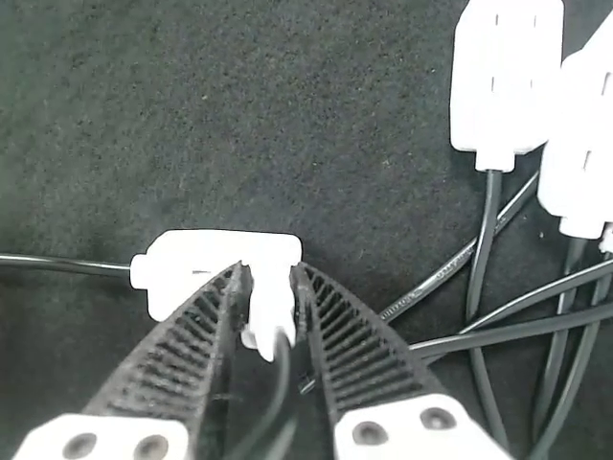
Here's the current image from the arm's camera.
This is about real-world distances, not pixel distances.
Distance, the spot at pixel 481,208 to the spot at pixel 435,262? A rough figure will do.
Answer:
22 mm.
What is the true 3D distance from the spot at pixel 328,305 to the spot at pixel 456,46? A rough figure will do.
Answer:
86 mm.
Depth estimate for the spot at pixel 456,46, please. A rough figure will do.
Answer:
131 mm.
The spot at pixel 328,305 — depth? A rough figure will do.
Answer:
111 mm.
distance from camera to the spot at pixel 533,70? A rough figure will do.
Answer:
119 mm.
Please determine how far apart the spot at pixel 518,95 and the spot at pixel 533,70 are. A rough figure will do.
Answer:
7 mm.
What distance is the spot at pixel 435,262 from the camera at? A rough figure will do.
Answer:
137 mm.
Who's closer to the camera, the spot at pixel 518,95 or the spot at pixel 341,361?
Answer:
The spot at pixel 341,361.
